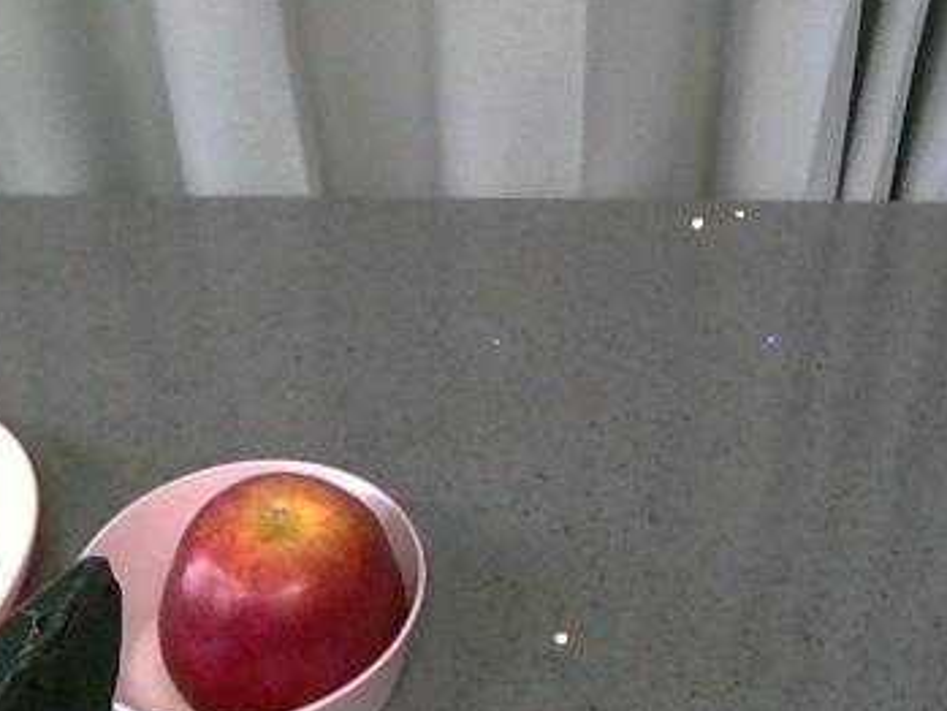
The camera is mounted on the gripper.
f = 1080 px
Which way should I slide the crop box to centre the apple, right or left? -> left
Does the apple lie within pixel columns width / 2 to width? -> no
